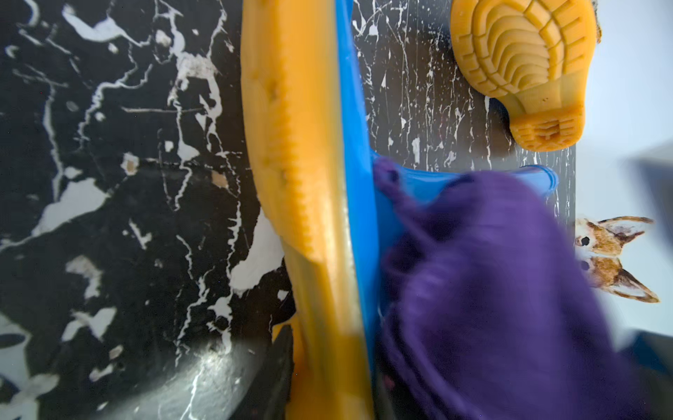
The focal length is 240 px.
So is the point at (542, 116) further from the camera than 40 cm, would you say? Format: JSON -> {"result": false}
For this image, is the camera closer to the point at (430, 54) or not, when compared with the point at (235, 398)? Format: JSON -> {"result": false}
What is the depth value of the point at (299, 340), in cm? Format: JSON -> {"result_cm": 8.8}
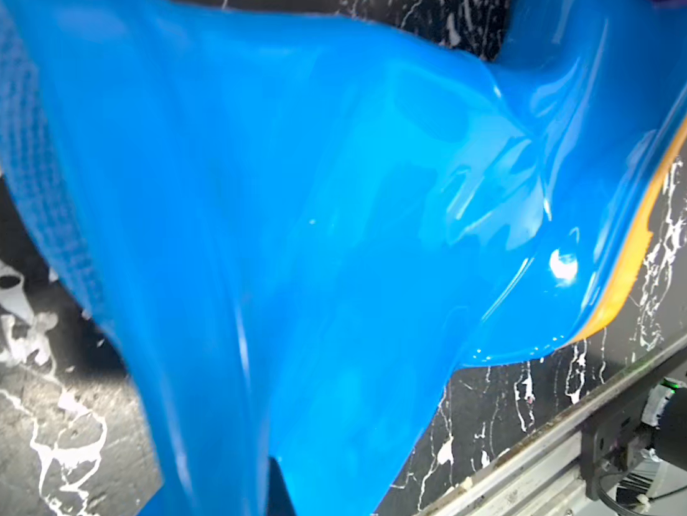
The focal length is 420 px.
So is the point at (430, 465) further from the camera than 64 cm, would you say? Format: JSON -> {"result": false}
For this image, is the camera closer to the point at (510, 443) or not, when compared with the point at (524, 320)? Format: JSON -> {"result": false}
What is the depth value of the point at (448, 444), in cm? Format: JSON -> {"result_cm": 28.9}
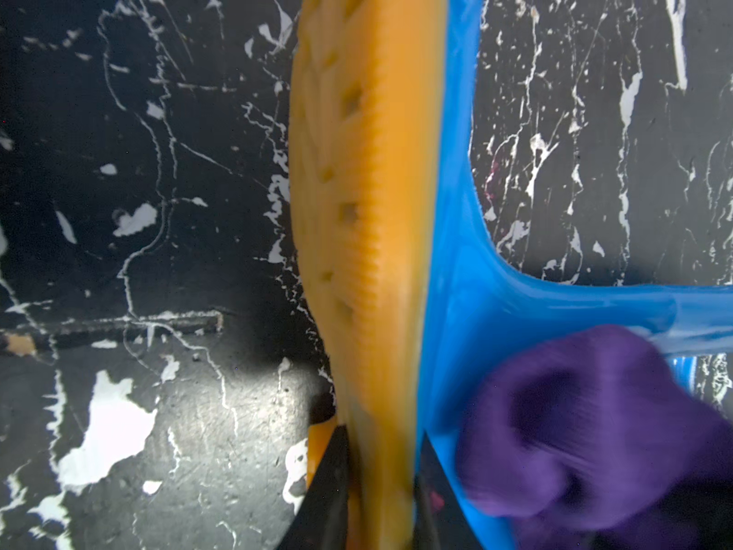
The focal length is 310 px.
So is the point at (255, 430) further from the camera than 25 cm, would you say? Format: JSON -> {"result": false}
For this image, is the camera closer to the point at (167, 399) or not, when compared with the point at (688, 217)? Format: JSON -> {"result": true}
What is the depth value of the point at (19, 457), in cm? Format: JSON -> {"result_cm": 11.2}
